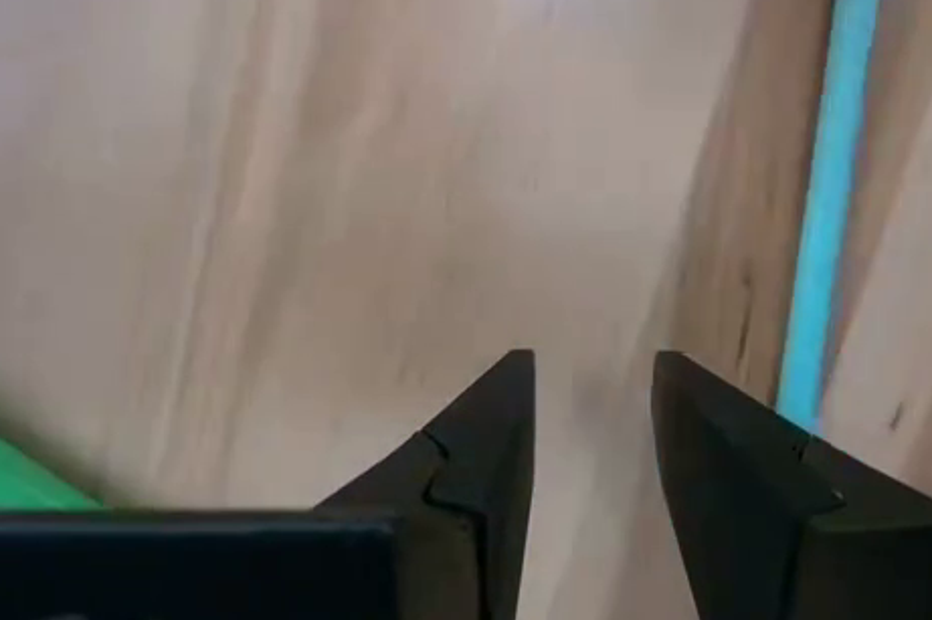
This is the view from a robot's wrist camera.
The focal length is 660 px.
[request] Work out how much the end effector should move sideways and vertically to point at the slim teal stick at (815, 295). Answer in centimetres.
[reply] 4.4 cm to the right, then 0.6 cm up
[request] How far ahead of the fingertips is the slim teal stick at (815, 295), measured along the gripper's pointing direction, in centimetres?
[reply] Approx. 2.4 cm
